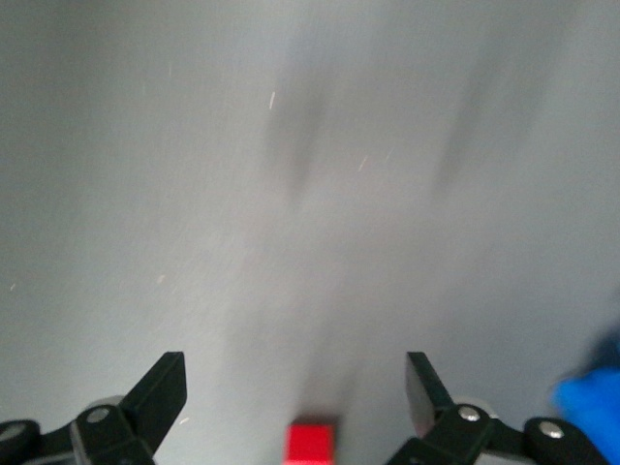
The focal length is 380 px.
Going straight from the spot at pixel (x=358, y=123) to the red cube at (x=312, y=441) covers 245 mm.
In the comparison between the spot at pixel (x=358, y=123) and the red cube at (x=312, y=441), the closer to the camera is the spot at pixel (x=358, y=123).
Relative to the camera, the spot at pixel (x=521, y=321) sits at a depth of 280 mm.
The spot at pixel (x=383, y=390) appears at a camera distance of 299 mm.
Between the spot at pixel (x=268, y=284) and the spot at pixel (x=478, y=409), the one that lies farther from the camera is the spot at pixel (x=268, y=284).
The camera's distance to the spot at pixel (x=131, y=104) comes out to 231 mm.
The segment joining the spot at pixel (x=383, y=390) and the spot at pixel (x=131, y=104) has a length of 275 mm.
